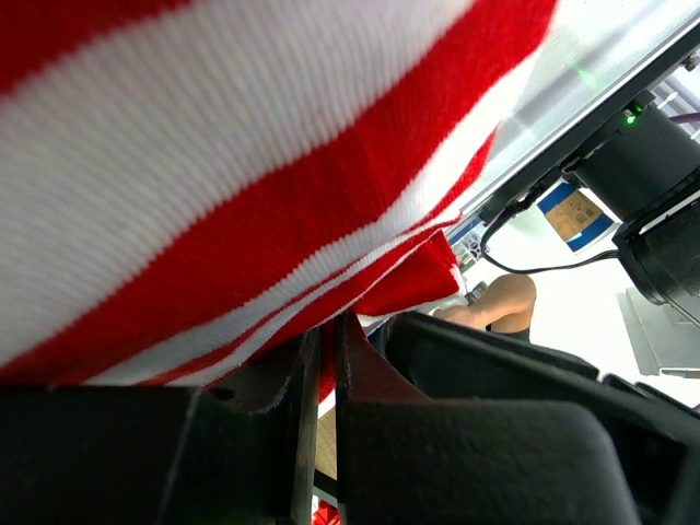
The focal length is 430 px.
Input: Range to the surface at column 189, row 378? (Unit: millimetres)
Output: It's about 88 millimeters away.
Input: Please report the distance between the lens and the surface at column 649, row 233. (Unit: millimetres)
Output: I'd estimate 276 millimeters.
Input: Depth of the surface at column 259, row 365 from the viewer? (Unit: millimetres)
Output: Looks like 92 millimeters.
